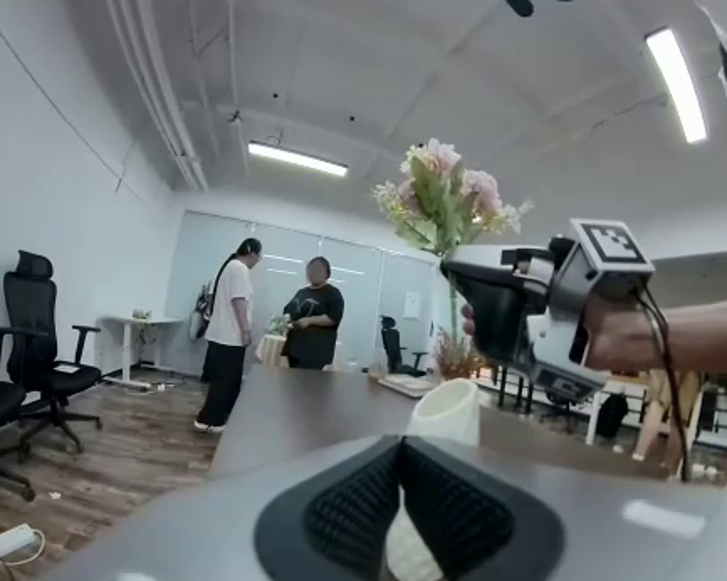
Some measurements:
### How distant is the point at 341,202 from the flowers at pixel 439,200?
4.27 meters.

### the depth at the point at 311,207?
4.09 meters.

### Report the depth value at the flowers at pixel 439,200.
0.26 meters.

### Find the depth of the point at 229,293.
1.97 meters.

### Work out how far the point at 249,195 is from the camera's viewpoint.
3.78 meters.

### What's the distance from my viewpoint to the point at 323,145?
3.63 meters.

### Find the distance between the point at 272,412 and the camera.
0.57 meters.

